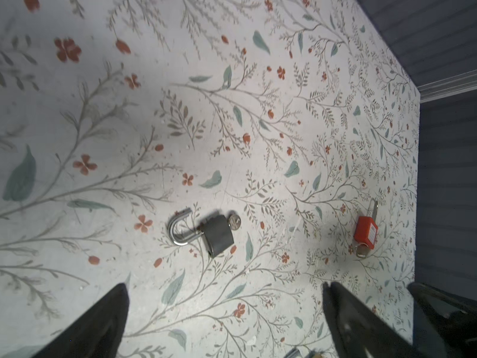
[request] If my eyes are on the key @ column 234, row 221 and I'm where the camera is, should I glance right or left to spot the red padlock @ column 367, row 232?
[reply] right
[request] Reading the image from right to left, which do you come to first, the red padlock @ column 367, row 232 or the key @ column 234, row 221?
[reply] the red padlock
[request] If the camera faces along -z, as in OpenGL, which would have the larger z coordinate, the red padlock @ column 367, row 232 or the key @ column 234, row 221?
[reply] the key
